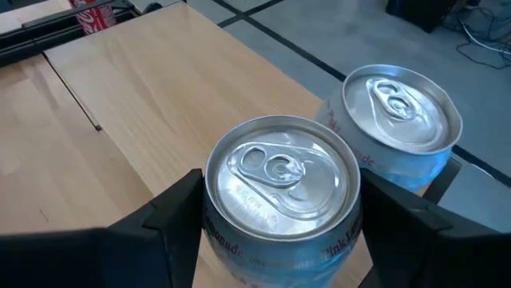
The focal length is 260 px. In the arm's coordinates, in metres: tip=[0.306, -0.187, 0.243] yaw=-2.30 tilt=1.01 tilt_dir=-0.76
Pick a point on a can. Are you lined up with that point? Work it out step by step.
Can: at (283, 216)
Where the gripper would land, going straight down: (279, 189)
Error right in the picture ≈ -0.003 m
Error up in the picture ≈ -0.020 m
Picture right, in the arm's axes = (cos(yaw), sin(yaw)) = (cos(-2.30), sin(-2.30)) = (-0.666, -0.746)
Picture up, in the arm's axes = (-sin(yaw), cos(yaw)) = (0.746, -0.666)
Move = error right × picture right + error up × picture up = -0.003 × (-0.666, -0.746) + (-0.020) × (0.746, -0.666) = (-0.013, 0.016) m
Goal = tip + move = (0.306, -0.187) + (-0.013, 0.016) = (0.293, -0.171) m
Length of the move = √((-0.013)² + 0.016²) = 0.021 m
Lined up (within 0.02 m)? 0.021 ≥ 0.02, so no
